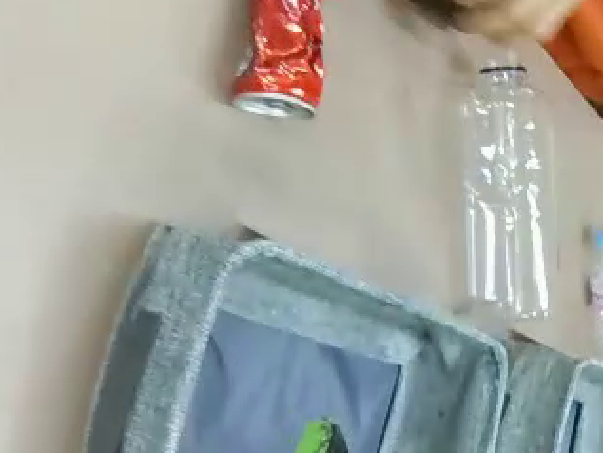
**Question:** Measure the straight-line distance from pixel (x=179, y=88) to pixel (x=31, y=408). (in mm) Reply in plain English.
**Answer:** The 3D distance between pixel (x=179, y=88) and pixel (x=31, y=408) comes to 201 mm.

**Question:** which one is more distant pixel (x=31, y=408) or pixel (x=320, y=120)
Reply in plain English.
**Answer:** Of the two, pixel (x=31, y=408) and pixel (x=320, y=120), the farther is pixel (x=320, y=120).

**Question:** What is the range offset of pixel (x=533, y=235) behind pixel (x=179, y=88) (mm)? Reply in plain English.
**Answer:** Compared with pixel (x=179, y=88), pixel (x=533, y=235) is farther from the lens by 276 mm.

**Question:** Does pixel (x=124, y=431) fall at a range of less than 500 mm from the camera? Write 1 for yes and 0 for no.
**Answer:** 1

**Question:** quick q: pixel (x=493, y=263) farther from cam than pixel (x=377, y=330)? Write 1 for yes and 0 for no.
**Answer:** 1

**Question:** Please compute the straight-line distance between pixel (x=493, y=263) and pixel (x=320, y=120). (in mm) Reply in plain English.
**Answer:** The estimated distance from pixel (x=320, y=120) to pixel (x=493, y=263) is 247 mm.

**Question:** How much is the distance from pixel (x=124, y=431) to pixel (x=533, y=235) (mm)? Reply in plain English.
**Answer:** The actual distance between pixel (x=124, y=431) and pixel (x=533, y=235) is close to 486 mm.

